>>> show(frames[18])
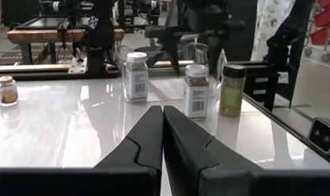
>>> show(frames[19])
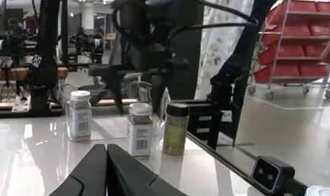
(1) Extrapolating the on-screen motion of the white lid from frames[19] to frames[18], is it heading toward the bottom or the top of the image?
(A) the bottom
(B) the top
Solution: B
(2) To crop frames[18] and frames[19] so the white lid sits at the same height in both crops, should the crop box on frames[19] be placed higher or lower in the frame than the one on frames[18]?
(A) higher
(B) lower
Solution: B
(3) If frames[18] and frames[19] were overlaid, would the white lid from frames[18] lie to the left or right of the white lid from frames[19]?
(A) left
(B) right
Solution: B
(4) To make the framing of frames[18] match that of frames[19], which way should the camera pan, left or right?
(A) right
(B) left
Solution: A
